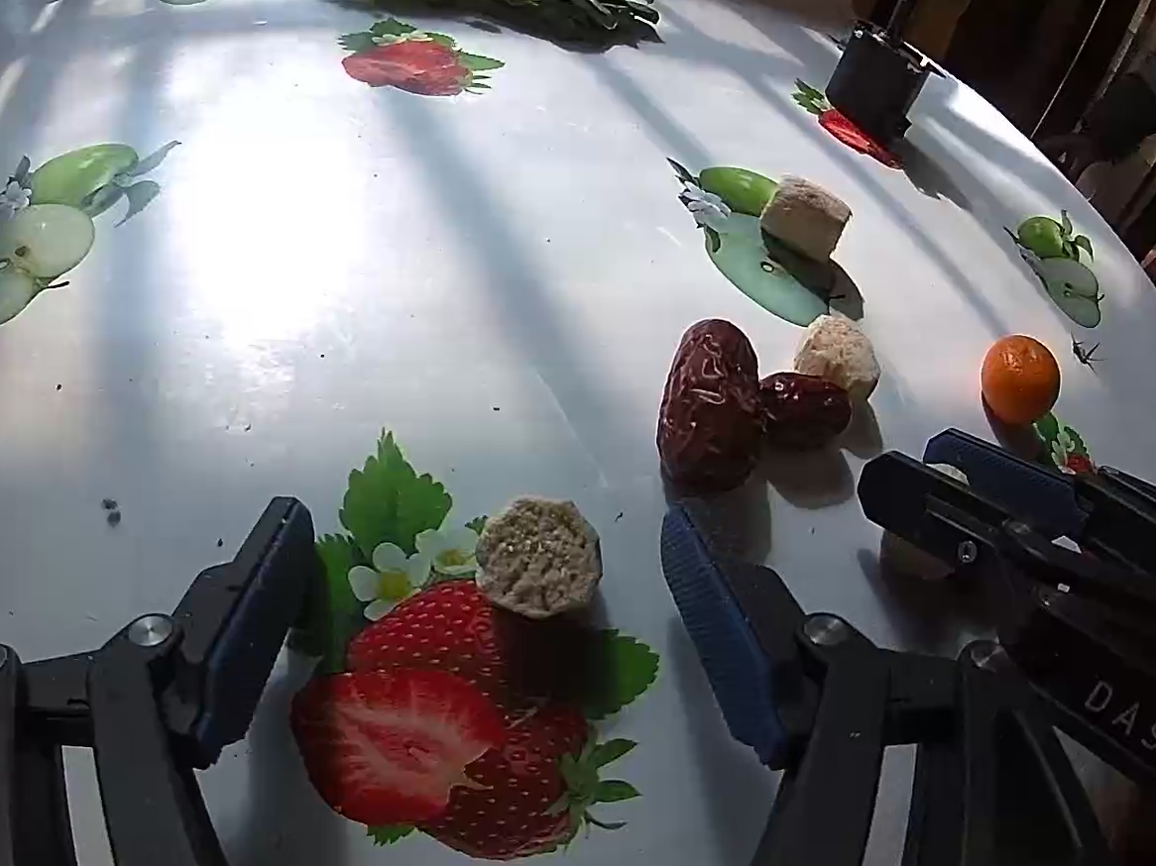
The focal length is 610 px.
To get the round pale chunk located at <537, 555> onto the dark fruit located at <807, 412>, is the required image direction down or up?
Up

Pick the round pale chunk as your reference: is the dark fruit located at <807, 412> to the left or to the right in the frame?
Right

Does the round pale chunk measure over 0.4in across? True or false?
True

